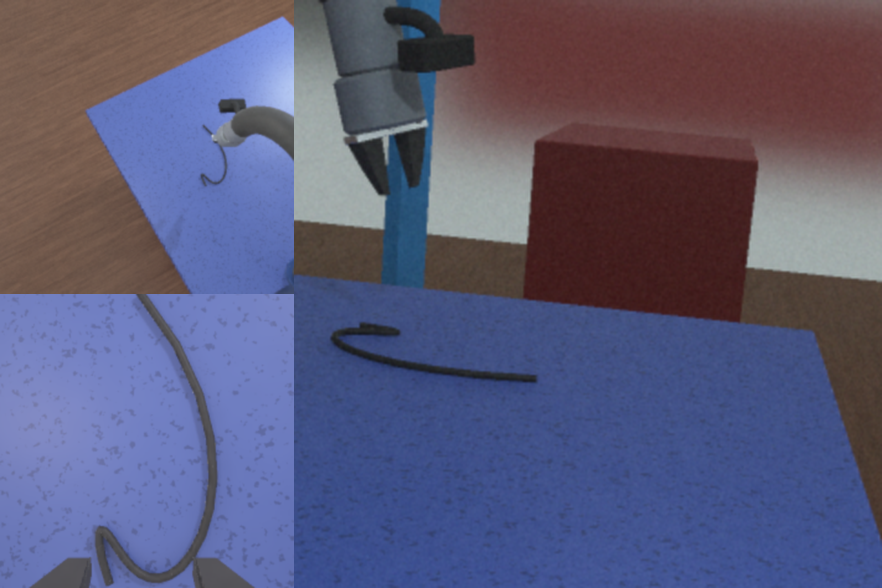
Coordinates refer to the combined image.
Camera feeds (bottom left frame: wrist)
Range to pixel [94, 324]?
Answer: Looking through the camera, pixel [94, 324] is about 9.4 inches away.
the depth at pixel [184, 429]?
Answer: Pixel [184, 429] appears at a camera distance of 9.2 inches.
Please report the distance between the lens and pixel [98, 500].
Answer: The image puts pixel [98, 500] at a depth of 9.6 inches.
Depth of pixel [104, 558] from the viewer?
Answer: Looking through the camera, pixel [104, 558] is about 9.5 inches away.
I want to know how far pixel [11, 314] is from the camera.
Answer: The depth of pixel [11, 314] is 9.6 inches.
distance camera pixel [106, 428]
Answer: The range from the camera to pixel [106, 428] is 9.5 inches.
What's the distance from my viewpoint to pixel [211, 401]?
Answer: In this image, the depth of pixel [211, 401] is roughly 9.1 inches.
